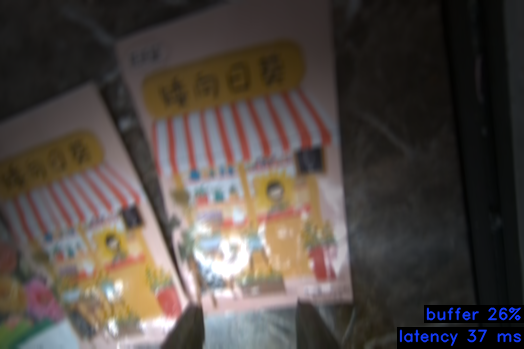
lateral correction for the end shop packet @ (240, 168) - 0.006 m left
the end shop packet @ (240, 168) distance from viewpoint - 0.147 m
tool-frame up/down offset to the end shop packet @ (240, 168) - 0.025 m up
